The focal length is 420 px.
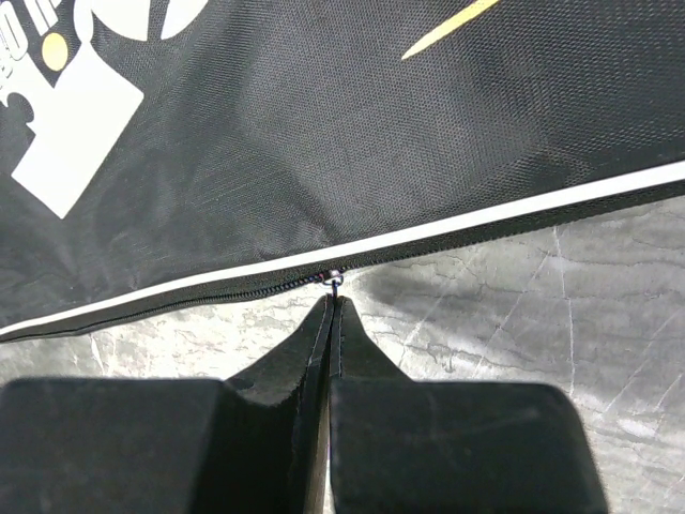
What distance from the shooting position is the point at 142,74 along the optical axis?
0.461 feet

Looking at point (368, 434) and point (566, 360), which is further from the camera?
point (566, 360)

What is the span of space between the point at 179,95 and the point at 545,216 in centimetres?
12.0

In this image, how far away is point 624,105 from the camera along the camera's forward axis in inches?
3.64

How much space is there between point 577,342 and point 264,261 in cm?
10.6

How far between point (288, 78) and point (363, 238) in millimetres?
51

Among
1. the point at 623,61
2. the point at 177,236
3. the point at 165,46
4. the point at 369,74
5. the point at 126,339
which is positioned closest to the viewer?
the point at 623,61

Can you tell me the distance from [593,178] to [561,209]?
10 millimetres

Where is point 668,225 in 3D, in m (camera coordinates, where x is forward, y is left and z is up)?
(0.108, -0.083, 0.008)

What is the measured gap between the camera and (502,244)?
0.427 feet

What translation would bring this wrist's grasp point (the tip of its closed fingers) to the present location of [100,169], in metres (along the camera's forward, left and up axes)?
(0.019, 0.096, 0.053)

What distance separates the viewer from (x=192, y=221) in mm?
159

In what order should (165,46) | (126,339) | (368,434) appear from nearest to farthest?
(368,434) < (165,46) < (126,339)

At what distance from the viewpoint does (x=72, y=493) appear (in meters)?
0.029

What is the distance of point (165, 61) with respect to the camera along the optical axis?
135 mm

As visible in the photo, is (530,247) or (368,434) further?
(530,247)

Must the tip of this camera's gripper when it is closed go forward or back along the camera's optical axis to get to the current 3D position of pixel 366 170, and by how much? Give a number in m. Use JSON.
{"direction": "back", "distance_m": 0.028}

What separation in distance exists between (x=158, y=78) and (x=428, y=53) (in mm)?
91

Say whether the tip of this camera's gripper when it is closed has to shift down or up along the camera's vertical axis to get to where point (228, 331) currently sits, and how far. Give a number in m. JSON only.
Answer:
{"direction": "down", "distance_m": 0.020}

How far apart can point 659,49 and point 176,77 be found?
13.3cm

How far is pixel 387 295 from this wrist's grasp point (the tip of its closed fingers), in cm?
2.1

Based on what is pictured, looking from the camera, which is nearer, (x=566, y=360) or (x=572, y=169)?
(x=572, y=169)

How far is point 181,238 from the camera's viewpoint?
164 millimetres

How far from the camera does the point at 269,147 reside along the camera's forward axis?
0.434 feet

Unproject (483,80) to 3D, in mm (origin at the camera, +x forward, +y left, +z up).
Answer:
(101, -32, 42)

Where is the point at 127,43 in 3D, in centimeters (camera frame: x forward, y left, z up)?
(13.7, 7.4, 7.0)

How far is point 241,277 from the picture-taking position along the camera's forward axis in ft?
0.514
